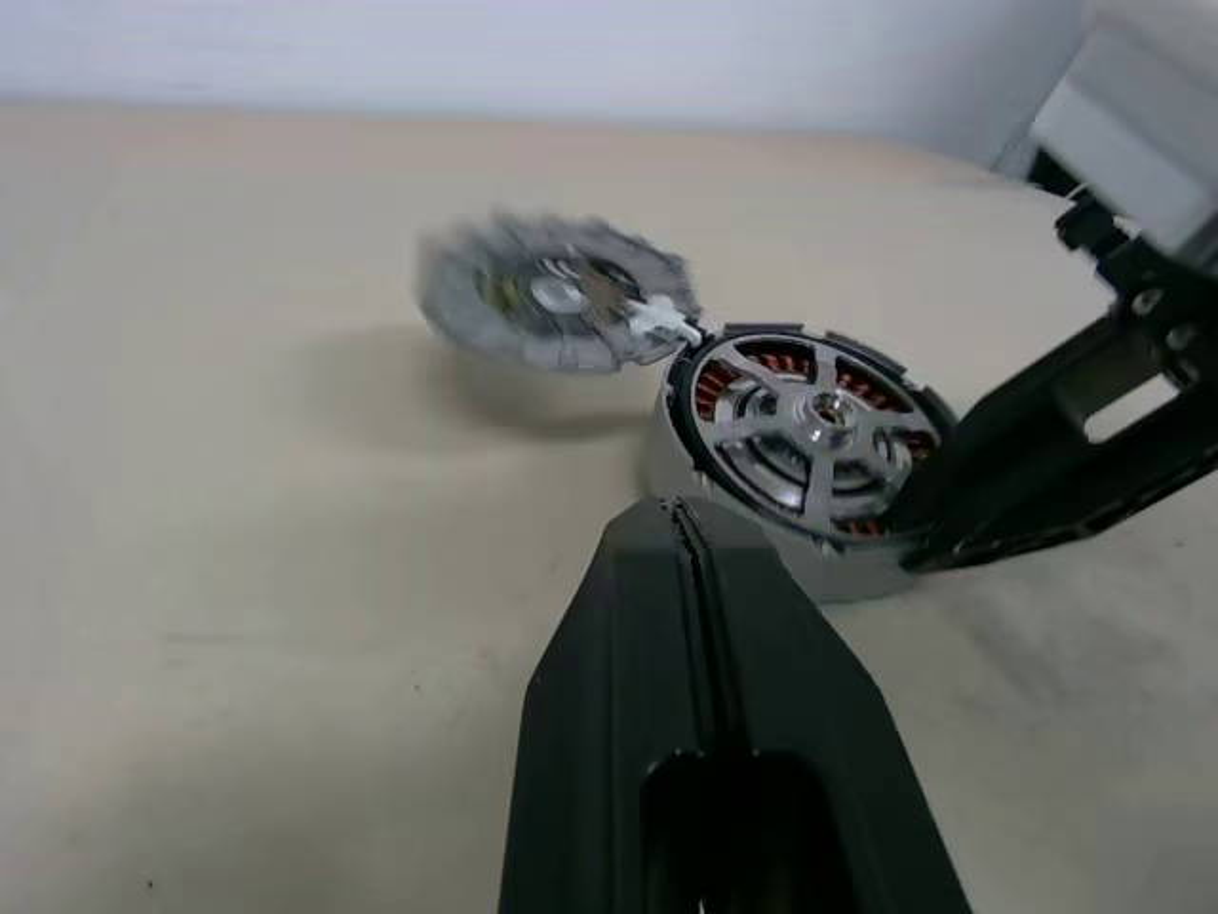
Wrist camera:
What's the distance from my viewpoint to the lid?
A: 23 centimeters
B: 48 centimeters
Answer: A
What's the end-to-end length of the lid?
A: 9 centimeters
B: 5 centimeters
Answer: A
